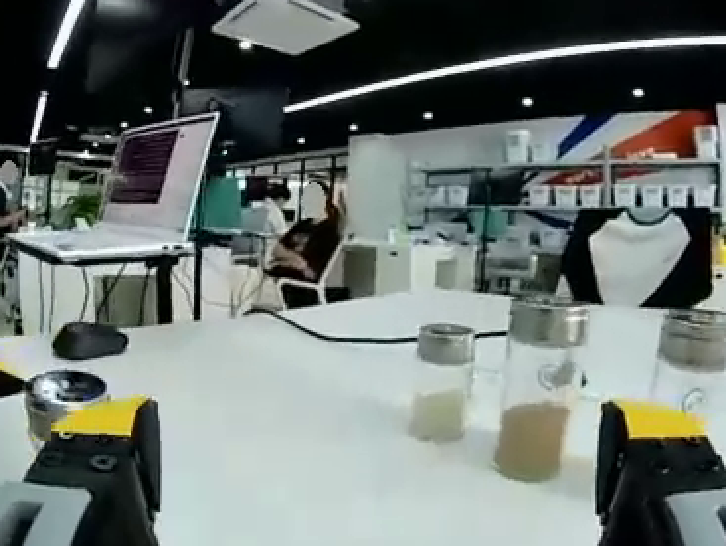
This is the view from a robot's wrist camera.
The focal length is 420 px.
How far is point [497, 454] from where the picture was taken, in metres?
0.262 m

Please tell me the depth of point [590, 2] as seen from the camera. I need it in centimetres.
262.1 cm

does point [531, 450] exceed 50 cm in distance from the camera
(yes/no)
No

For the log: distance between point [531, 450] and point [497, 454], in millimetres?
29 mm

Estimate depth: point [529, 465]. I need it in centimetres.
24.0 cm

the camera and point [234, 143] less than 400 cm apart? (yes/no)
Yes

